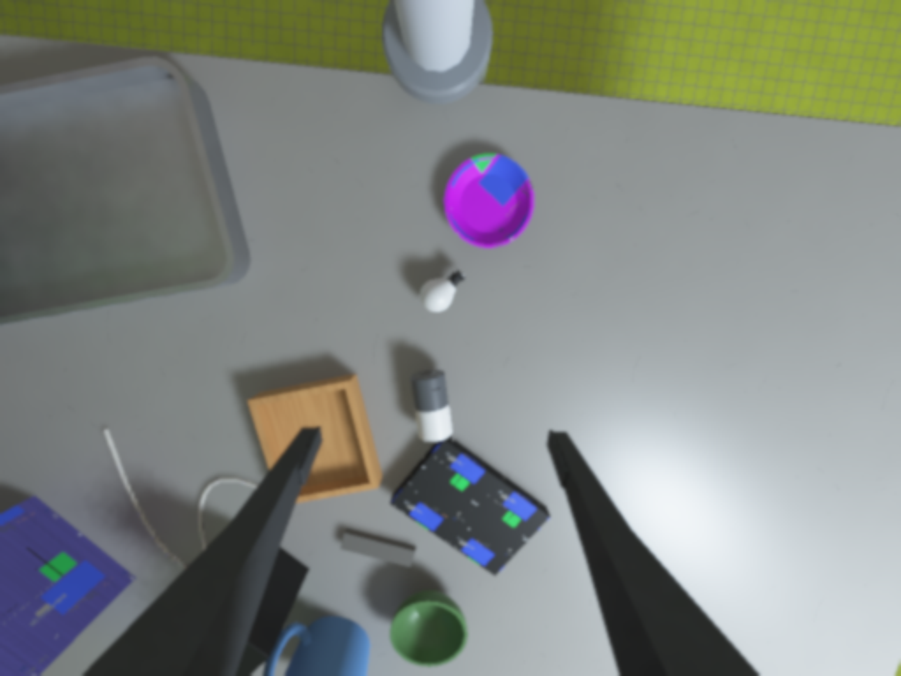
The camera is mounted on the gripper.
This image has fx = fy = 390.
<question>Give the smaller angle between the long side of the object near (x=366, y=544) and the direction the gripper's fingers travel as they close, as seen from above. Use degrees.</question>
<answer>15</answer>
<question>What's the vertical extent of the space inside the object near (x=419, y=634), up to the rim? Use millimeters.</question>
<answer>33</answer>
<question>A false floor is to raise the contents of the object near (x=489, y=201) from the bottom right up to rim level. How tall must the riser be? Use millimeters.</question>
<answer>11</answer>
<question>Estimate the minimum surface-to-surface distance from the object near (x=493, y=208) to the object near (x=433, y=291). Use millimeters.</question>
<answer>24</answer>
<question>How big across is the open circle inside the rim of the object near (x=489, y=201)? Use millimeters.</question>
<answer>73</answer>
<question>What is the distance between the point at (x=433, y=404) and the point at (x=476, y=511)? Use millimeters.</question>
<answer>128</answer>
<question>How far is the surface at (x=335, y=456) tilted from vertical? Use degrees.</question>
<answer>90</answer>
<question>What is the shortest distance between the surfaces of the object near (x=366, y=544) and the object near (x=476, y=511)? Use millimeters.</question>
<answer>34</answer>
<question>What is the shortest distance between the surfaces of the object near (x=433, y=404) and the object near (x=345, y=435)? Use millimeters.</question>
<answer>50</answer>
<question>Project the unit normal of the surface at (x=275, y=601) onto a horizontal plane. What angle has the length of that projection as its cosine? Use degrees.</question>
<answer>0</answer>
